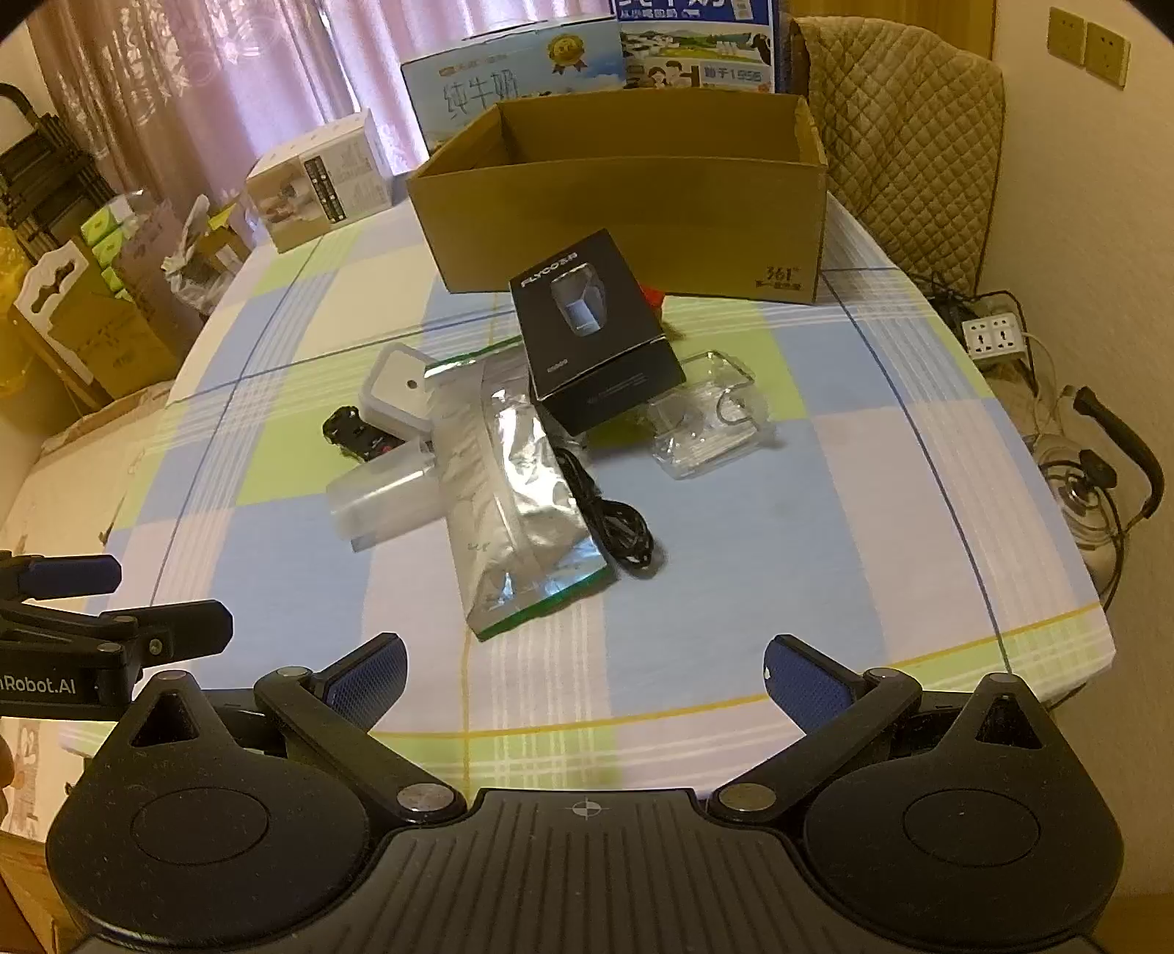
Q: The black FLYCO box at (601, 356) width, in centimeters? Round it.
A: 8 cm
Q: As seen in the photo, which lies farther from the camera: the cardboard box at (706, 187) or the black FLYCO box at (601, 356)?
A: The cardboard box
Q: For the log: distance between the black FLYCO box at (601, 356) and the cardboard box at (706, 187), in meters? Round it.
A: 0.17 m
